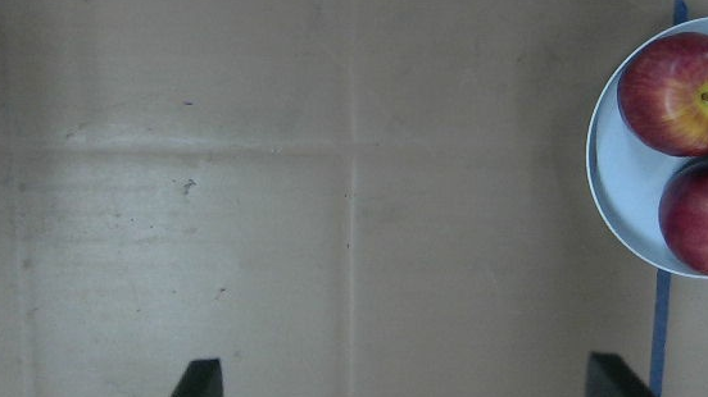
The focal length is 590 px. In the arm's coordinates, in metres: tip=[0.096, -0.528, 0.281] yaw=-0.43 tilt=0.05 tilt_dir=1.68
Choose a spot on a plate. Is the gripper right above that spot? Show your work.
Plate: at (618, 182)
Going straight down, the gripper lands at: (385, 217)
Offset right in the image ~ 0.167 m
Offset up in the image ~ 0.024 m
Image right, in the arm's axes = (cos(yaw), sin(yaw)) = (cos(-0.43), sin(-0.43)) = (0.909, -0.417)
Image up, in the arm's axes = (-sin(yaw), cos(yaw)) = (0.417, 0.909)
Move = offset right * image right + offset up * image up = 0.167 * (0.909, -0.417) + 0.024 * (0.417, 0.909) = (0.162, -0.048) m
Goal = tip + move = (0.096, -0.528) + (0.162, -0.048) = (0.258, -0.576) m
Distance to move = sqrt(0.162**2 + (-0.048)**2) = 0.169 m
Lined up (within 0.02 m)? 0.169 >= 0.02, so no
